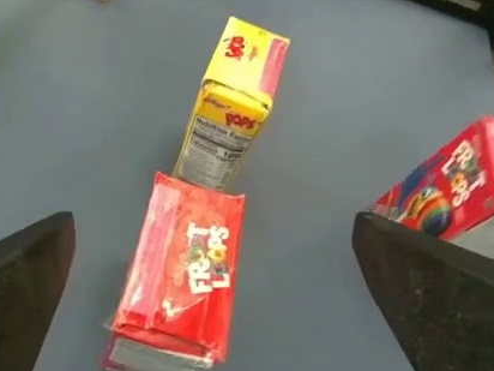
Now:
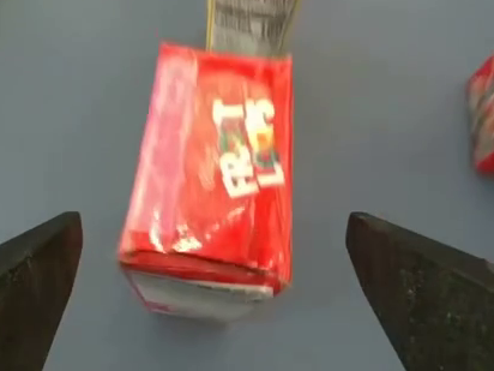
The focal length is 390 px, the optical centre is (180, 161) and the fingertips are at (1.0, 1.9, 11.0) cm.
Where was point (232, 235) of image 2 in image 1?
[190, 320]
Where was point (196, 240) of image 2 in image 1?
[166, 321]
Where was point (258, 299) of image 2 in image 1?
[201, 367]
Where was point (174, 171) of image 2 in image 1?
[157, 270]
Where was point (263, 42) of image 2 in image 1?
[224, 161]
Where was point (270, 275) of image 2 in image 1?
[212, 351]
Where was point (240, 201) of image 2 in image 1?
[199, 296]
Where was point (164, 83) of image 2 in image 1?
[155, 203]
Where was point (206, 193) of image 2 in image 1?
[176, 289]
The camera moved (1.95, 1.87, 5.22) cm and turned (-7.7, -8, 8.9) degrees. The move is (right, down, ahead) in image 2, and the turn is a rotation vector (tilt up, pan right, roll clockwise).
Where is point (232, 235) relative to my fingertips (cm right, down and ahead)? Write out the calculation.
Same point in image 1: (190, 320)
Lens distortion: small
Without the rotation = (190, 320) rotated by (7.7, 8, -8.9) degrees = (263, 257)
Disparity in x = 263 - 232 = 31 px
Pixels from centre = 263 - 180 = 83 px
Depth = (focal length * move right - pixels from centre * move ahead) / disparity = (390 * 1.95 - 83 * 5.22) / 31 = (760.5 - 433.26) / 31 = 327.24 / 31 = 10.6 cm
Right of the camera = (x - centre x) * depth / focal length = (232 - 180) * 10.6 / 390 = 1.4 cm
Down from the camera = (y - centre y) * depth / focal length = (235 - 161) * 10.6 / 390 = 2.0 cm
From the fingertips = (right, down, depth) - fingertips = (1.4, 2.0, 10.6) - (1.0, 1.9, 11.0) = (0.4, 0.1, -0.4) cm
If I closed now, would that point be between the fingertips? yes
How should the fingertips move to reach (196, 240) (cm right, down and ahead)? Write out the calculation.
Same point in image 1: (166, 321)
Lens distortion: small
Without the rotation = (166, 321) rotated by (7.7, 8, -8.9) degrees = (240, 260)
Disparity in x = 240 - 196 = 44 px
Pixels from centre = 240 - 180 = 60 px
Depth = (focal length * move right - pixels from centre * move ahead) / disparity = (390 * 1.95 - 60 * 5.22) / 44 = (760.5 - 313.2) / 44 = 447.3 / 44 = 10.2 cm
Right of the camera = (x - centre x) * depth / focal length = (196 - 180) * 10.2 / 390 = 0.4 cm
Down from the camera = (y - centre y) * depth / focal length = (240 - 161) * 10.2 / 390 = 2.1 cm
From the fingertips = (right, down, depth) - fingertips = (0.4, 2.1, 10.2) - (1.0, 1.9, 11.0) = (-0.6, 0.2, -0.8) cm
If I closed now, would that point be between the fingertips? yes
